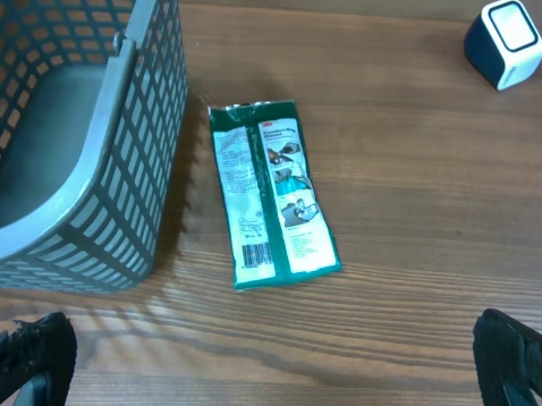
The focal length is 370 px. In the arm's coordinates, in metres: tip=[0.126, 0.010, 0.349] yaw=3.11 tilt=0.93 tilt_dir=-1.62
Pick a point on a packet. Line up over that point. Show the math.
Packet: pixel (280, 236)
Where the gripper would land: (273, 376)
Gap right in the image ~ 0.006 m
Gap up in the image ~ 0.166 m
Image right, in the arm's axes = (cos(yaw), sin(yaw)) = (cos(3.11), sin(3.11)) = (-1.000, 0.032)
Image up, in the arm's axes = (-sin(yaw), cos(yaw)) = (-0.032, -1.000)
Move = gap right * image right + gap up * image up = 0.006 * (-1.000, 0.032) + 0.166 * (-0.032, -1.000) = (-0.011, -0.166) m
Goal = tip + move = (0.126, 0.010) + (-0.011, -0.166) = (0.115, -0.156) m
Length of the move = sqrt((-0.011)**2 + (-0.166)**2) = 0.166 m
Lined up before moving (within 0.02 m)? 0.166 >= 0.02, so no
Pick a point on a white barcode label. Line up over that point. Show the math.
White barcode label: pixel (255, 252)
Where the gripper would land: (273, 376)
Gap right in the image ~ -0.026 m
Gap up in the image ~ 0.144 m
Image right, in the arm's axes = (cos(yaw), sin(yaw)) = (cos(3.11), sin(3.11)) = (-1.000, 0.032)
Image up, in the arm's axes = (-sin(yaw), cos(yaw)) = (-0.032, -1.000)
Move = gap right * image right + gap up * image up = -0.026 * (-1.000, 0.032) + 0.144 * (-0.032, -1.000) = (0.021, -0.145) m
Goal = tip + move = (0.126, 0.010) + (0.021, -0.145) = (0.147, -0.135) m
Length of the move = sqrt(0.021**2 + (-0.145)**2) = 0.147 m
Lined up before moving (within 0.02 m)? 0.147 >= 0.02, so no
